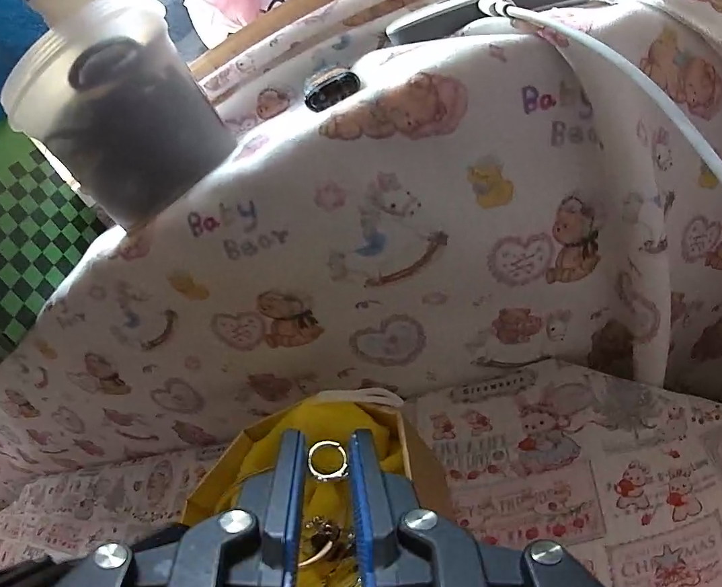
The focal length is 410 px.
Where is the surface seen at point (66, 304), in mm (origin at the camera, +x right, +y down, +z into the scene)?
(-162, 2, 185)

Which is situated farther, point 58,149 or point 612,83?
point 58,149

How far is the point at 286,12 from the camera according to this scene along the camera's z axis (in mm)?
233

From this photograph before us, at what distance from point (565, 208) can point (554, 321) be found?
2.26 inches

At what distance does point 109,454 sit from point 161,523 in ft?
0.374

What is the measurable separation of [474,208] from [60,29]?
189 mm

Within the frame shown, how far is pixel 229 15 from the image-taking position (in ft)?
0.907

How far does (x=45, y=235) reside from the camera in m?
0.221

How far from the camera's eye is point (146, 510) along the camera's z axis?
23.1cm

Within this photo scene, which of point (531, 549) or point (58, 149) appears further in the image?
point (58, 149)

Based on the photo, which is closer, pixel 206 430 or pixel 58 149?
pixel 58 149

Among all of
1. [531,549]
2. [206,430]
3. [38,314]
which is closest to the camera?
[531,549]

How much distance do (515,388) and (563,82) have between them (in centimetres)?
14.0

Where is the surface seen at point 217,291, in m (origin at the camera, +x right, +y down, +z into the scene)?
(-0.063, -0.002, 0.175)

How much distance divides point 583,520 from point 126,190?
0.243 metres

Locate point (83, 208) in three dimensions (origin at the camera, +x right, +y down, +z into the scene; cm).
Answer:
(-21.2, -7.2, 26.2)

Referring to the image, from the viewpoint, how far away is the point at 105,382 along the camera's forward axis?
0.221 metres

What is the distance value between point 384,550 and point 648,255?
5.37 inches

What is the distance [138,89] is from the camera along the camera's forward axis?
0.147 metres

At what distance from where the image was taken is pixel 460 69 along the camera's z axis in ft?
0.387

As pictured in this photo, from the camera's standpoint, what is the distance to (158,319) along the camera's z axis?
19.0cm

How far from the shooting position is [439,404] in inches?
7.92

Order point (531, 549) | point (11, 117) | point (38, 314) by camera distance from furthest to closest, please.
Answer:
point (38, 314), point (11, 117), point (531, 549)
